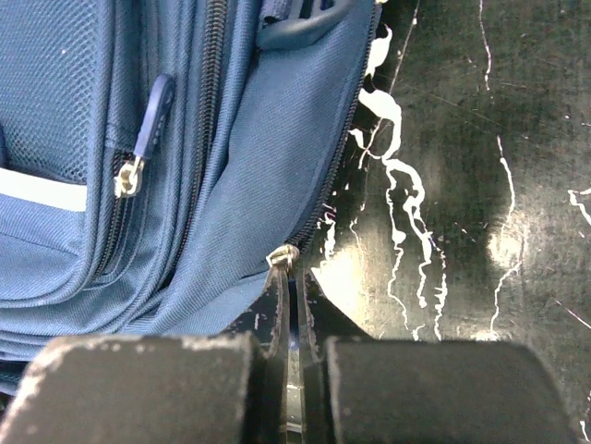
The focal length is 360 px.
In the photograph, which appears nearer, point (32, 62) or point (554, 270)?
point (32, 62)

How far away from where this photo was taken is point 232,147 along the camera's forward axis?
0.142 m

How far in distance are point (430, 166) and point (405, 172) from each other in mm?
13

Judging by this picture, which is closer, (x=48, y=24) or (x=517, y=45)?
(x=48, y=24)

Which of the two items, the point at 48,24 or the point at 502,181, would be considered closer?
the point at 48,24

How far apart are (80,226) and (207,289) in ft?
0.184

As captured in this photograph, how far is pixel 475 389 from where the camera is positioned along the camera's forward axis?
0.030 meters

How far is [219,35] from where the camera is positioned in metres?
0.130

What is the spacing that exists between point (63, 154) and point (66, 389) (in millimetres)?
133

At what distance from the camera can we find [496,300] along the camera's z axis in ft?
0.590

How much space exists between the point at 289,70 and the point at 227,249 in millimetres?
72

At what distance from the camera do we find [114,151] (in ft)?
0.432

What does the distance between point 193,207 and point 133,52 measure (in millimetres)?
61

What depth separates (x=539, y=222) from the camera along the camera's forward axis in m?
0.167

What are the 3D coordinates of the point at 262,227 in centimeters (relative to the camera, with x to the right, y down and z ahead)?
(-1.4, 0.0, 14.1)

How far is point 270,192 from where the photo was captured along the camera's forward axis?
0.138m

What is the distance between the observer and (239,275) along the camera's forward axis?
0.505 feet

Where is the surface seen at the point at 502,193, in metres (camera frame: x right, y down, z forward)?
(0.097, -0.015, 0.171)

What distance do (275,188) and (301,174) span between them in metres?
0.011

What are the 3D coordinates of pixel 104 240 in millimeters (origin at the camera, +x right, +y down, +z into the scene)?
(-77, 6, 143)

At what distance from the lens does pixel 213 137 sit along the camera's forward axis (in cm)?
14.7
